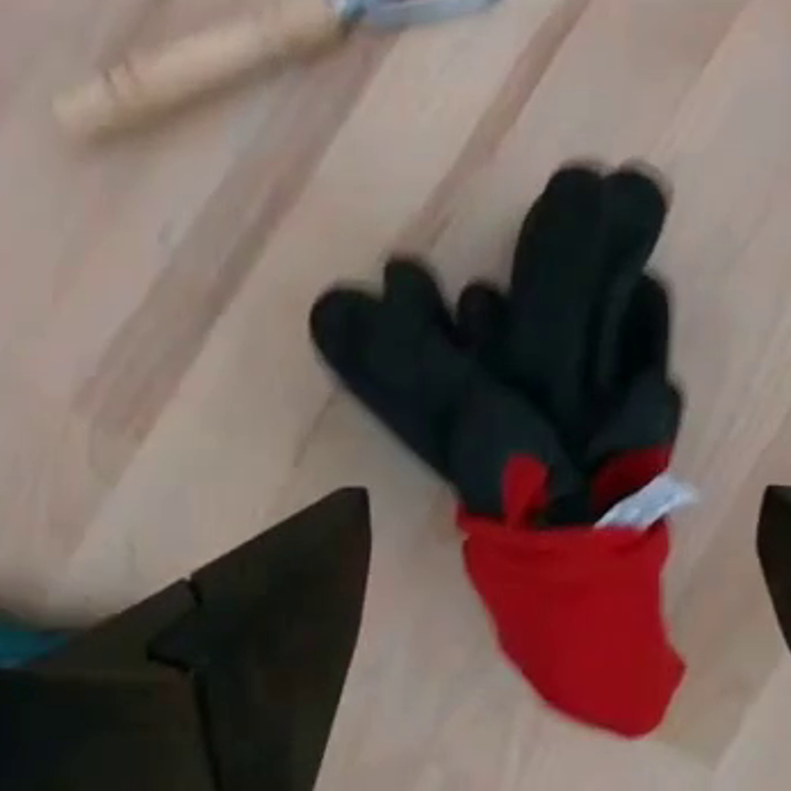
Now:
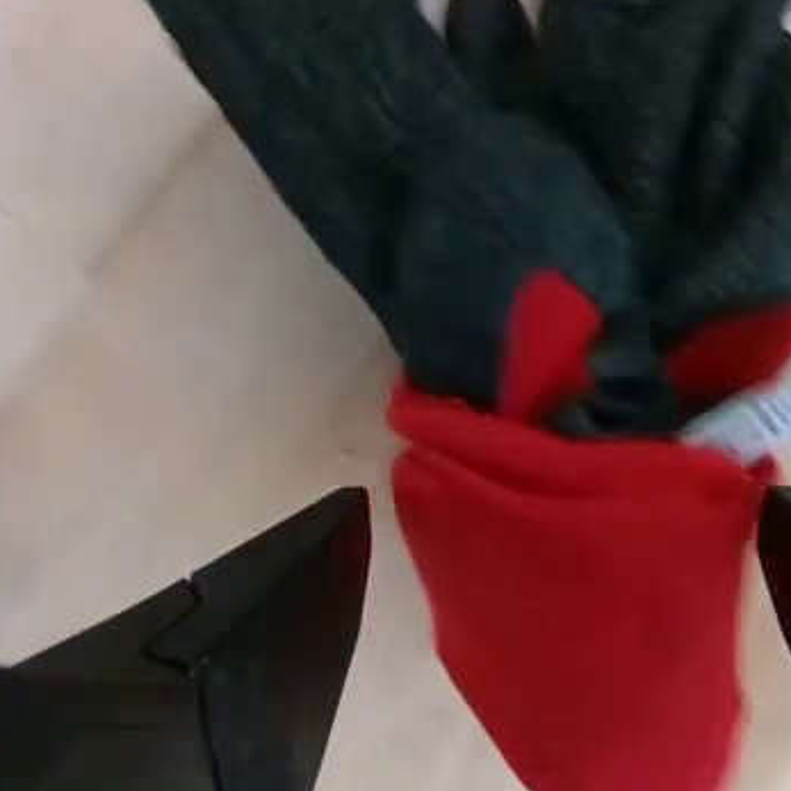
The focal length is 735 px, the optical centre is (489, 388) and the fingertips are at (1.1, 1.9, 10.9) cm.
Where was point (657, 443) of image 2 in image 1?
[585, 527]
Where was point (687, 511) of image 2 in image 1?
[609, 560]
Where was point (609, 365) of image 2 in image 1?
[556, 492]
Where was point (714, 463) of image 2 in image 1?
[619, 533]
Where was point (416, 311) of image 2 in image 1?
[462, 478]
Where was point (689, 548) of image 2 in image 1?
[615, 579]
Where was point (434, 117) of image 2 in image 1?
[459, 392]
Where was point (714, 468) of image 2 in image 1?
[620, 535]
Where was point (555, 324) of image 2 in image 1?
[526, 477]
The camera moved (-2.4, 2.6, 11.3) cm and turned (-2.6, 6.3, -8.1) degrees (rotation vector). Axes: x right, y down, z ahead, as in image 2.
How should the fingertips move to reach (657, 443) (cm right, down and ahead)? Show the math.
In image 1: (585, 527)
Lens distortion: small
Without the rotation = (585, 527) rotated by (2.6, -6.3, 8.1) degrees = (486, 498)
Disparity in x = 486 - 657 = -171 px
Pixels from centre = 486 - 489 = -3 px
Depth = (focal length × move right - pixels from centre × move ahead) / disparity = (735 × (-2.4) - (-3) × 11.3) / (-171) = (-1764 - (-33.9)) / (-171) = -1730.1 / (-171) = 10.1 cm
Right of the camera = (x - centre x) × depth / focal length = (657 - 489) × 10.1 / 735 = 2.3 cm
Down from the camera = (y - centre y) × depth / focal length = (443 - 388) × 10.1 / 735 = 0.8 cm
Offset = (right, down, depth) - fingertips = (2.3, 0.8, 10.1) - (1.1, 1.9, 10.9) = (1.2, -1.1, -0.8) cm
Between the fingers? maybe
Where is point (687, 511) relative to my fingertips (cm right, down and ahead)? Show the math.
In image 1: (609, 560)
Lens distortion: small
Without the rotation = (609, 560) rotated by (2.6, -6.3, 8.1) degrees = (504, 533)
Disparity in x = 504 - 687 = -183 px
Pixels from centre = 504 - 489 = 15 px
Depth = (focal length × move right - pixels from centre × move ahead) / disparity = (735 × (-2.4) - 15 × 11.3) / (-183) = (-1764 - 169.5) / (-183) = -1933.5 / (-183) = 10.6 cm
Right of the camera = (x - centre x) × depth / focal length = (687 - 489) × 10.6 / 735 = 2.9 cm
Down from the camera = (y - centre y) × depth / focal length = (511 - 388) × 10.6 / 735 = 1.8 cm
Offset = (right, down, depth) - fingertips = (2.9, 1.8, 10.6) - (1.1, 1.9, 10.9) = (1.8, -0.1, -0.3) cm
Between the fingers? yes
